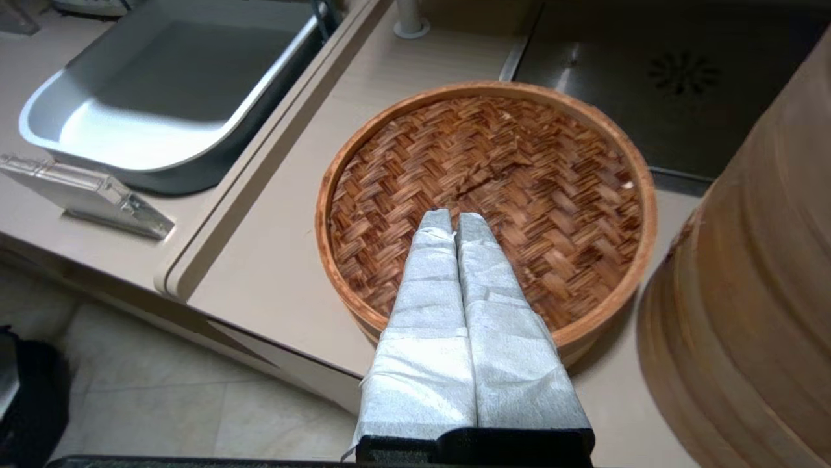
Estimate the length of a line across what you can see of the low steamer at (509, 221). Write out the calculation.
Actual size ≈ 26.8 cm
Endpoints: (317, 196), (655, 240)
Size in pixels = sqrt((655 - 317)^2 + (240 - 196)^2) = 341 px
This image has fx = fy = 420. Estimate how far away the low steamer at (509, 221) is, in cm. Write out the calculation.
Distance from the camera = focal length * actual size / size in pixels = 420 * 26.8 / 341 = 33.0 cm
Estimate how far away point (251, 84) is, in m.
0.632
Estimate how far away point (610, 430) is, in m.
0.333
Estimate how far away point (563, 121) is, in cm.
38.3
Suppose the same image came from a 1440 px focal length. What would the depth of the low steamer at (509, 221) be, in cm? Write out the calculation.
Distance from the camera = focal length * actual size / size in pixels = 1440 * 26.8 / 341 = 113.2 cm
